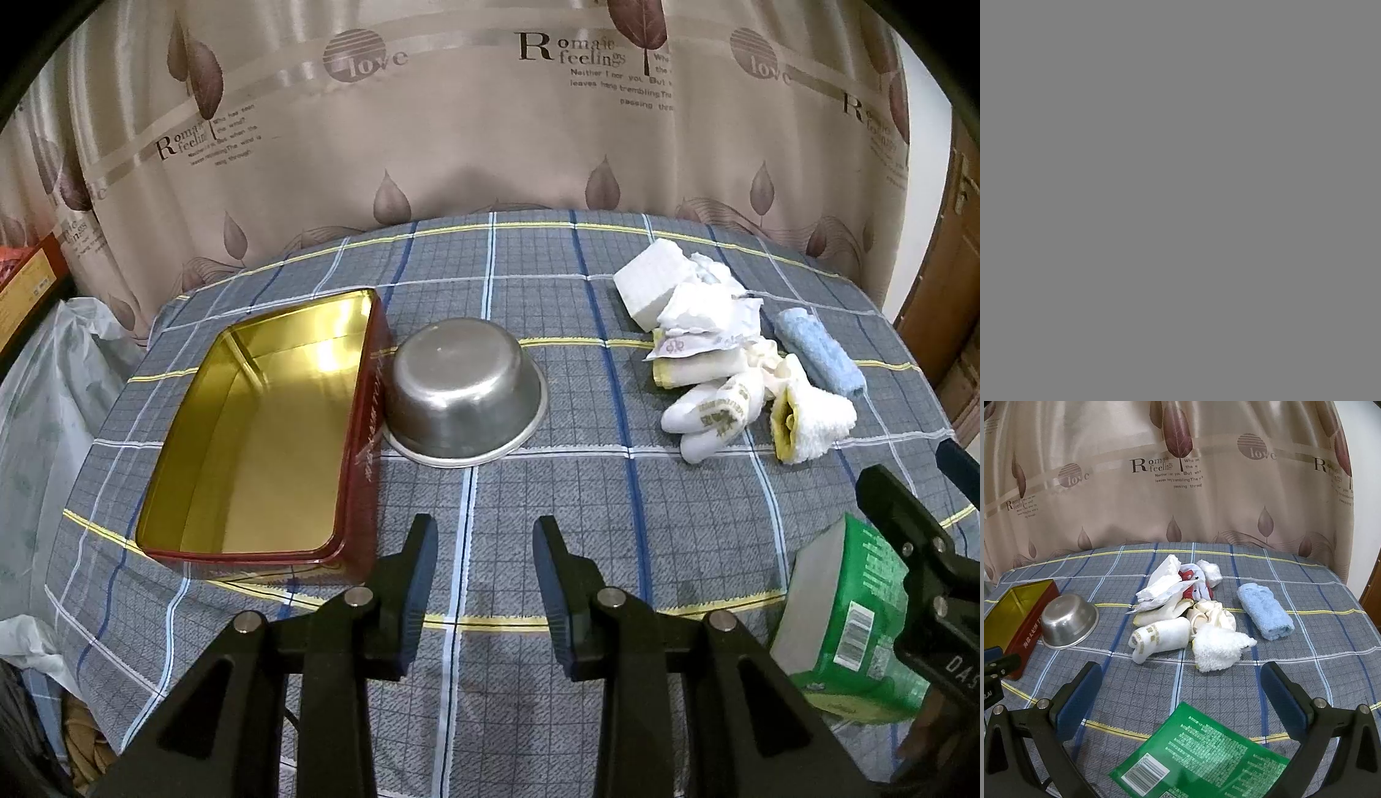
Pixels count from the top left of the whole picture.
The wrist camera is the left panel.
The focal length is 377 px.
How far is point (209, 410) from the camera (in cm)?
28.1
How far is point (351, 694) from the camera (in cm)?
4.9
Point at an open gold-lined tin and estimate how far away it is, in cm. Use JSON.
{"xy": [256, 430], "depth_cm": 28.1}
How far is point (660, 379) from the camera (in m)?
0.25
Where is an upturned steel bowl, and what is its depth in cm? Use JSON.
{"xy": [465, 394], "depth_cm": 23.3}
